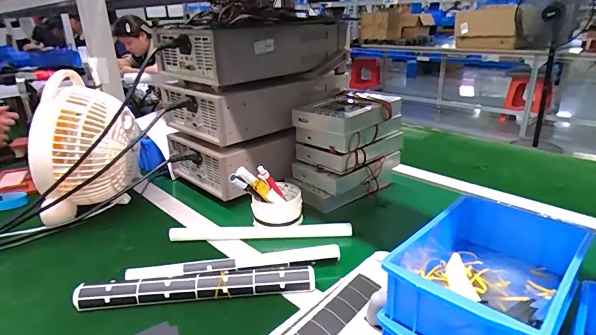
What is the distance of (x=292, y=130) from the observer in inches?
30.18

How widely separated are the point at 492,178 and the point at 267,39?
567mm

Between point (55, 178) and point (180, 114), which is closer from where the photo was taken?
point (55, 178)

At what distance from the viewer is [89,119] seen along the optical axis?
0.635m

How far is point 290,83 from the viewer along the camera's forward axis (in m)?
0.756

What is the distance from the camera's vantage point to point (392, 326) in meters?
0.361

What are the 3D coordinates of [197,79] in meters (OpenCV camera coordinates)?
(-0.186, -0.163, 0.703)

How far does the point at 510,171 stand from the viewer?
0.852 metres

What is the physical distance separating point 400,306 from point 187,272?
29.5 centimetres

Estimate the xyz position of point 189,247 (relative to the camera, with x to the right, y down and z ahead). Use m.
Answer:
(-0.175, 0.129, 0.616)

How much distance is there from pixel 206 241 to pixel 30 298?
0.795ft

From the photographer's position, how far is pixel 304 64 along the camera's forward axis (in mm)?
763

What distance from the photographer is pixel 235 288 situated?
1.592 feet

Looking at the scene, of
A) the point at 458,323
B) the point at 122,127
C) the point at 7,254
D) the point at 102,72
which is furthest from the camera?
the point at 102,72

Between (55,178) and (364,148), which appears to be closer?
(55,178)

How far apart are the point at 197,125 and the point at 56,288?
0.354m

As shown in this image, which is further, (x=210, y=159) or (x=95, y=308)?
(x=210, y=159)

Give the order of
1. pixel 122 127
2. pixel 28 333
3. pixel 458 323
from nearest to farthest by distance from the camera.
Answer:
1. pixel 458 323
2. pixel 28 333
3. pixel 122 127

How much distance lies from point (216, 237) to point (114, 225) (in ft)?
0.642

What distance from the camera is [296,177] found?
0.758 meters

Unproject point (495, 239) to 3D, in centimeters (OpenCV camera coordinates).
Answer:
(24.5, 9.0, 47.3)

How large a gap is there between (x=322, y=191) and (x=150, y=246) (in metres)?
0.313

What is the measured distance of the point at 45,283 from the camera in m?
0.530
